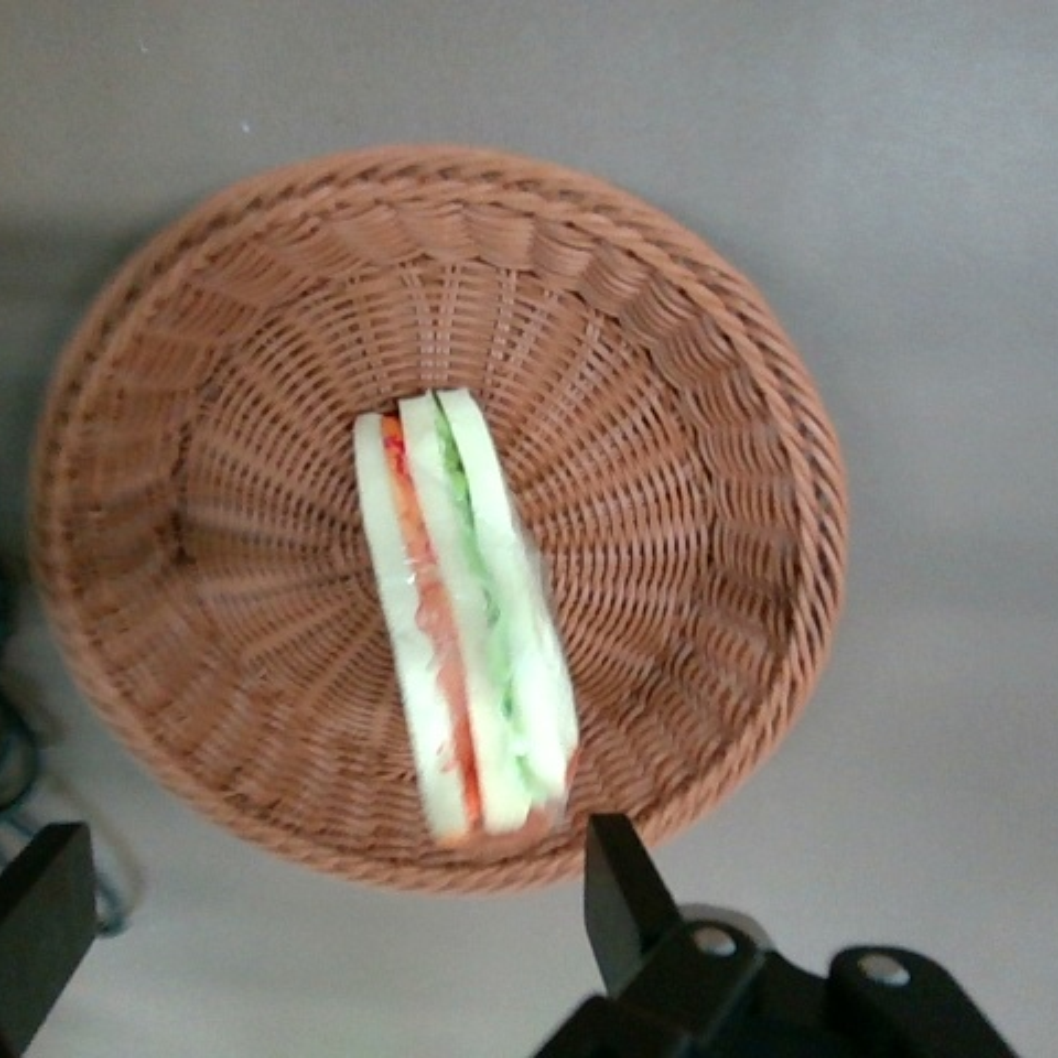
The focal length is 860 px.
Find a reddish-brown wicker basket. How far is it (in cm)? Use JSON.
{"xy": [673, 375], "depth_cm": 31.4}
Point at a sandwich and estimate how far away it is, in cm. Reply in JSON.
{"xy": [463, 640], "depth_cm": 27.0}
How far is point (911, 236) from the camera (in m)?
0.301
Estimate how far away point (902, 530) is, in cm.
34.4
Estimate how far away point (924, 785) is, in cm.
39.2
